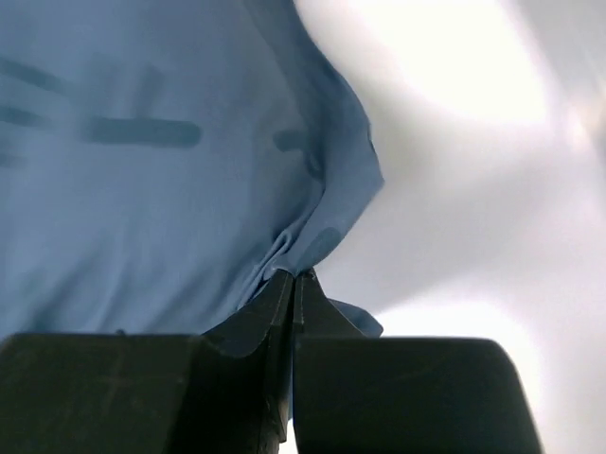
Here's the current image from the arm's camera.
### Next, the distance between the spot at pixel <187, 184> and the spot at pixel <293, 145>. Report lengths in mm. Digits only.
80

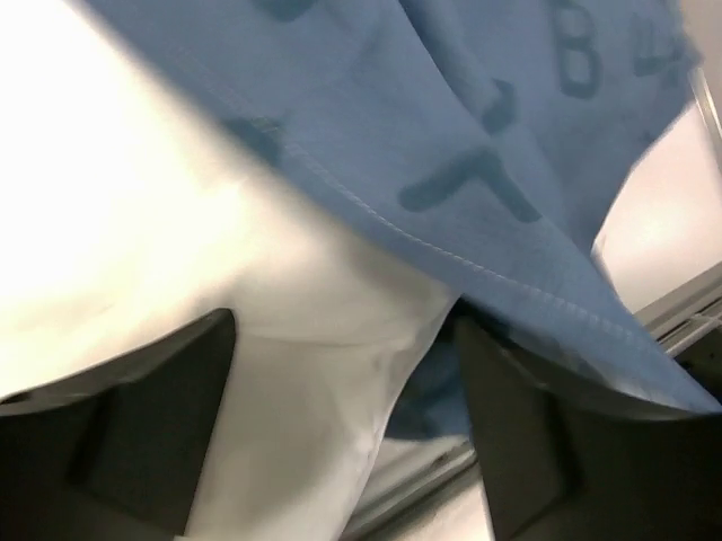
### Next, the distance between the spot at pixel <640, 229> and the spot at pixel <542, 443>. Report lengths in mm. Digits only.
435

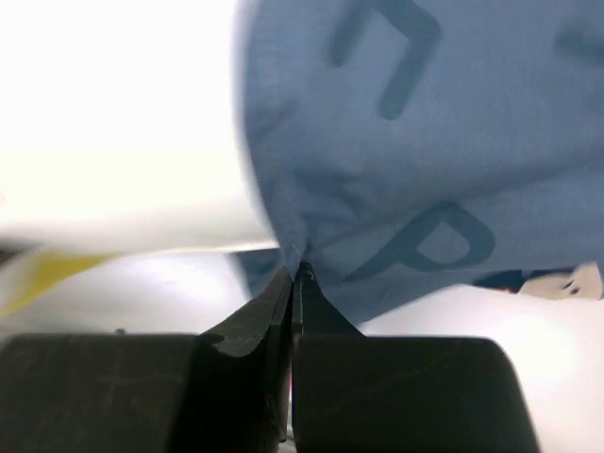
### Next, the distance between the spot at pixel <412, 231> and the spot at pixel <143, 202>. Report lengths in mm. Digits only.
190

